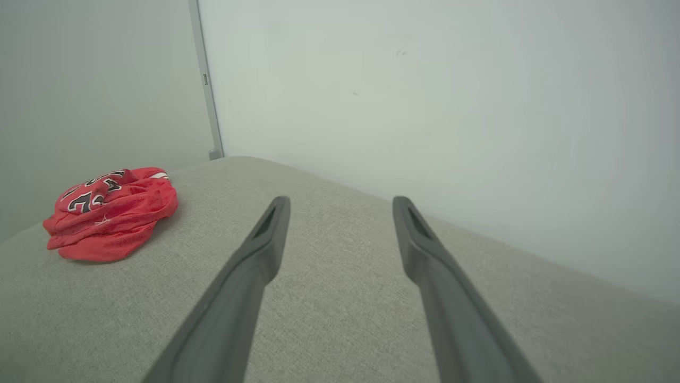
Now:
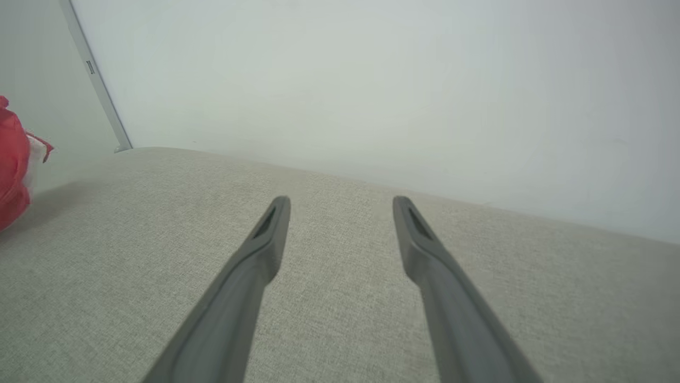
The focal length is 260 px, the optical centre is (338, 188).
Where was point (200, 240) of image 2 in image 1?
[315, 254]
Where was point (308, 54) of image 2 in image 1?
[407, 97]
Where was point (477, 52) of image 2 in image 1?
[580, 119]
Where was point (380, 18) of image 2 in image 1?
[485, 75]
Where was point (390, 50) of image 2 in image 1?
[490, 104]
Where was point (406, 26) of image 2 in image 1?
[511, 85]
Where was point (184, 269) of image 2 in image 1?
[306, 279]
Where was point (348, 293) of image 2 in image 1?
hidden
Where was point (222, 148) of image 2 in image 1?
[305, 165]
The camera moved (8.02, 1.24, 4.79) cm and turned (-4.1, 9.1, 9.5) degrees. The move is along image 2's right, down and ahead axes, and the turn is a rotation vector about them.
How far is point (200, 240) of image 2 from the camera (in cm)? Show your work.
Match in image 1: (315, 254)
Lens distortion: small
Corrected for the turn = (315, 254) rotated by (4.1, -9.1, -9.5) degrees = (283, 242)
Parallax in x = 283 - 200 = 83 px
Pixels from centre = 283 - 338 = -55 px
Depth = (focal length * move right - pixels from centre * move ahead) / parallax = (260 * 8.02 - (-55) * 4.79) / 83 = (2085.2 - (-263.45)) / 83 = 2348.65 / 83 = 28.3 cm
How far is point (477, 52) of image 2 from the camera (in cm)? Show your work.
Match in image 1: (580, 119)
Lens distortion: too large to triangulate
Depth by eye: about 39.4 cm
